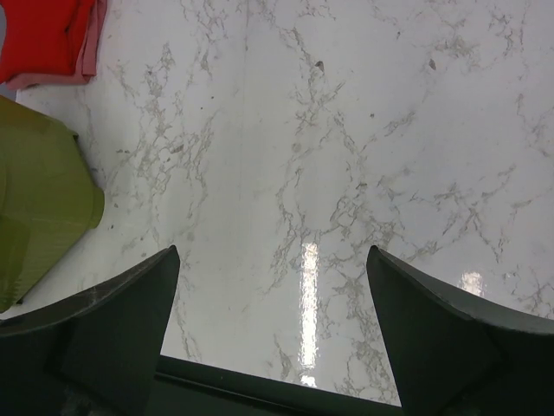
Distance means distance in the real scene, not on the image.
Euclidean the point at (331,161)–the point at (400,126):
8.5 centimeters
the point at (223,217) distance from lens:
45.7 centimeters
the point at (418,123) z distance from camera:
36.2 centimeters
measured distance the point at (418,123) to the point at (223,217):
26.4 centimeters
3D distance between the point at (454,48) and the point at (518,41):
5.7 centimeters
